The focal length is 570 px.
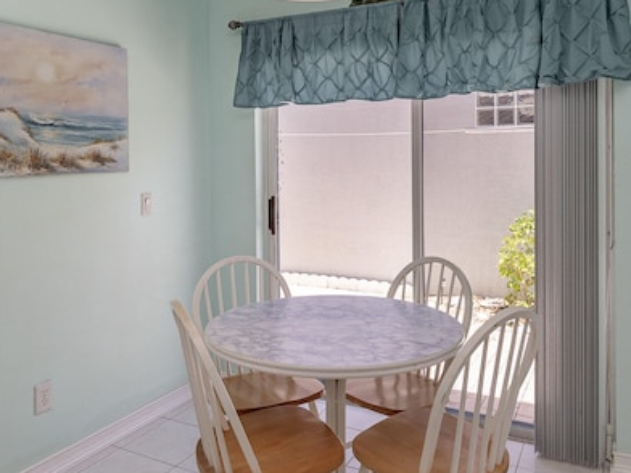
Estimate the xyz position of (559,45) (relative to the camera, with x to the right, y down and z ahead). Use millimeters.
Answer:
(1008, -791, 2314)

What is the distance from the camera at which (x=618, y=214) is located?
2382mm

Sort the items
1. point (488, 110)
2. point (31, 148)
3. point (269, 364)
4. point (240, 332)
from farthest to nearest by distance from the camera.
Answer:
point (488, 110) > point (31, 148) > point (240, 332) > point (269, 364)

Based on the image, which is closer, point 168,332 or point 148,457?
point 148,457

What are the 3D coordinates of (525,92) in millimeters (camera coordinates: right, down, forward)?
(982, -676, 2631)

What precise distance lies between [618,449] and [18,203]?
2692 millimetres

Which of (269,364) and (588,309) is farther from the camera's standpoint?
(588,309)

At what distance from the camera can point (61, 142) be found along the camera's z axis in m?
2.44

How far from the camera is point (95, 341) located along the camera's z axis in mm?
2708

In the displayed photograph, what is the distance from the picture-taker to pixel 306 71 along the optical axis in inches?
116

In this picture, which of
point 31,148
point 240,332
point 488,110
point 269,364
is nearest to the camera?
point 269,364

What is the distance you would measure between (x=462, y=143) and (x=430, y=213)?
39 cm

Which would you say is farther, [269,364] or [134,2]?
[134,2]

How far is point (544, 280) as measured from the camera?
2538mm

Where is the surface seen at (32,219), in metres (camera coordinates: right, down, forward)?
(-1.17, -0.07, 2.36)

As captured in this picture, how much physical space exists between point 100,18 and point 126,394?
6.02 feet

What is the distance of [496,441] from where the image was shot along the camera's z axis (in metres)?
1.62

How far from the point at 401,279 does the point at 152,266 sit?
131 cm

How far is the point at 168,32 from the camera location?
300cm

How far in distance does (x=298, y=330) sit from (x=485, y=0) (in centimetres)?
168

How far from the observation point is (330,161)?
129 inches

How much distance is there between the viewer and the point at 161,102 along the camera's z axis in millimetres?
2987

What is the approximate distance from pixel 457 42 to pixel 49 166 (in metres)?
1.88
